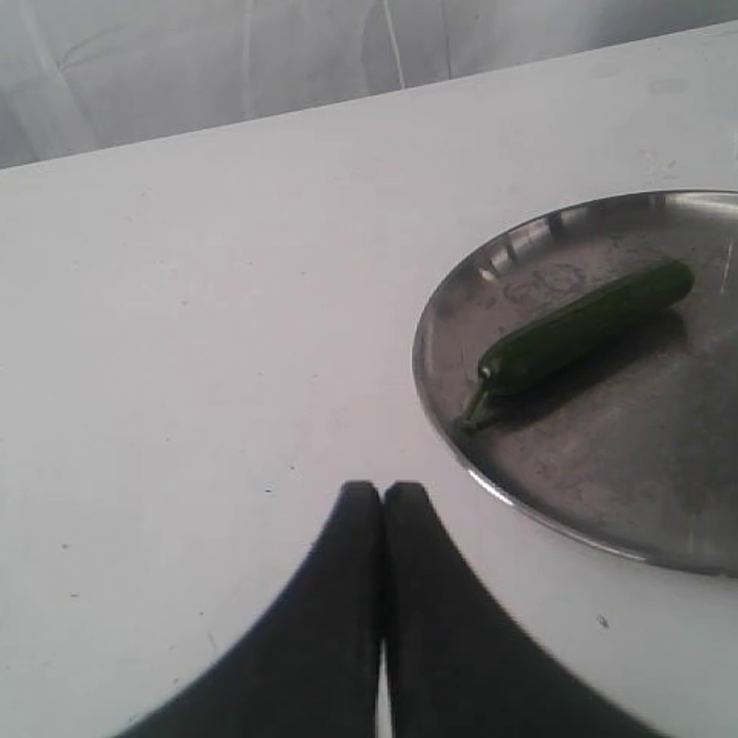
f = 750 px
Query: Is the width of the vegetable under 3.6 centimeters? Return a boolean.
Result: true
Query: For the vegetable to end up at the plate at (x=701, y=446), does it shift right or left?
Result: right
